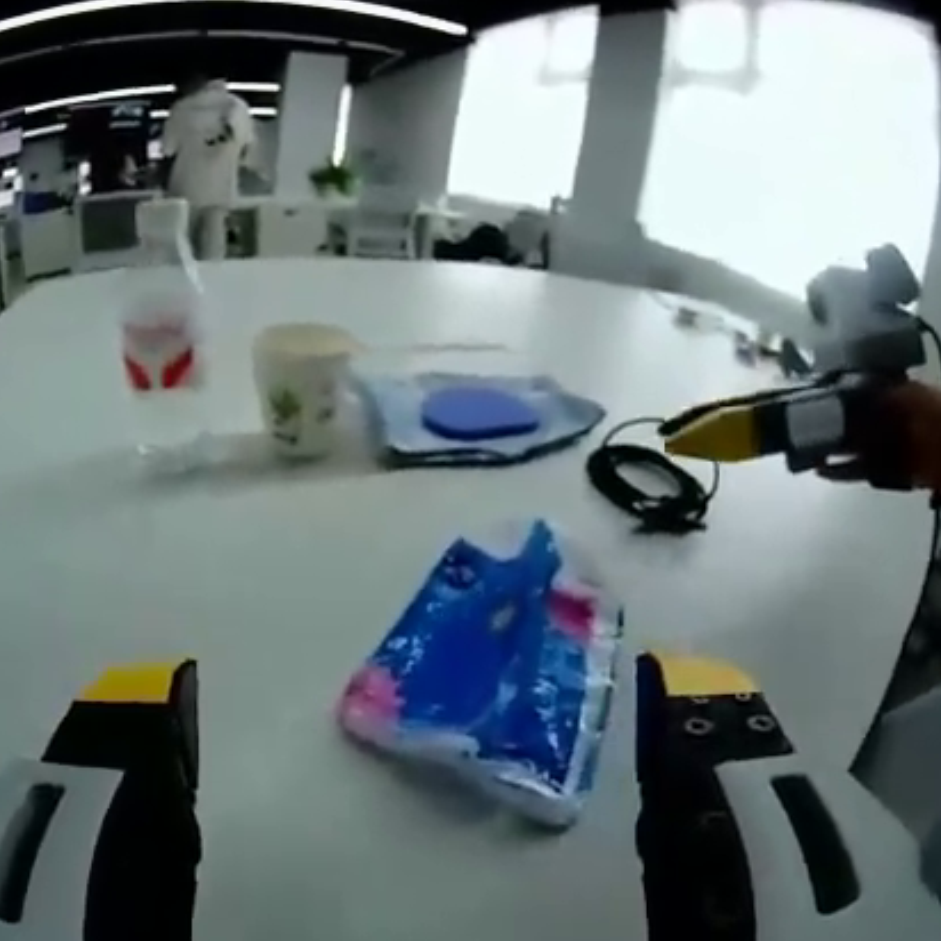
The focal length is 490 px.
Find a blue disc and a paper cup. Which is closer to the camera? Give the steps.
Blue disc: pixel (457, 409), depth ≈ 40.8 cm
Paper cup: pixel (300, 362), depth ≈ 29.2 cm
Compare the depths: 29.2 < 40.8
Answer: paper cup
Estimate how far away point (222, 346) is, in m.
0.510
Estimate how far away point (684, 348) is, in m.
0.810
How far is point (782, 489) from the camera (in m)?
0.395
